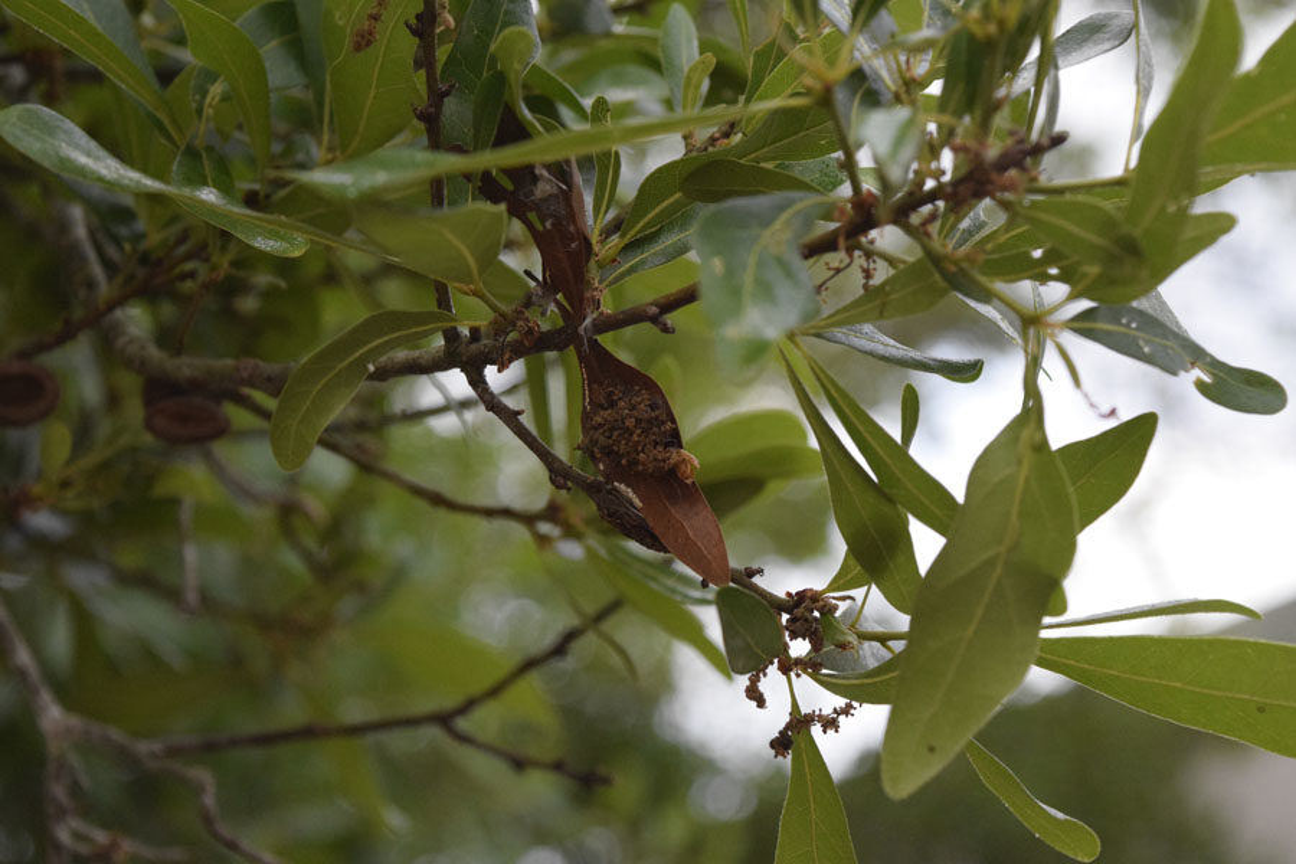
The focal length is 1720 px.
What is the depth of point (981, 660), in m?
0.272
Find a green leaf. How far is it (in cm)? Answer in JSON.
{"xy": [982, 602], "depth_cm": 27.4}
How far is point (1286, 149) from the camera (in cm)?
27.2
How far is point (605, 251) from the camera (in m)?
0.321
